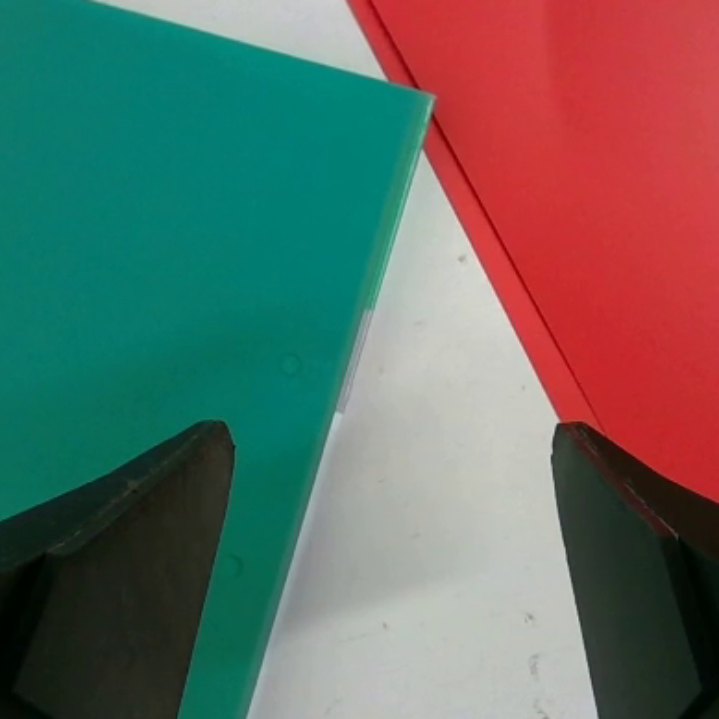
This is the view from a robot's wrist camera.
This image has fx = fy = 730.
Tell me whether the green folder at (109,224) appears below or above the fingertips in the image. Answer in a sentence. In the image, the green folder at (109,224) is above the fingertips.
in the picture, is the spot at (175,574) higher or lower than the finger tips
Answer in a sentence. The spot at (175,574) is lower in the picture.
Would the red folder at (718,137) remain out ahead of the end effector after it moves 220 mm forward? No
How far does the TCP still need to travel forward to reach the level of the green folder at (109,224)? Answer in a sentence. The remaining forward travel before the fingers are even with the green folder at (109,224) is 141 mm.
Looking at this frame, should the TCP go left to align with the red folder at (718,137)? No
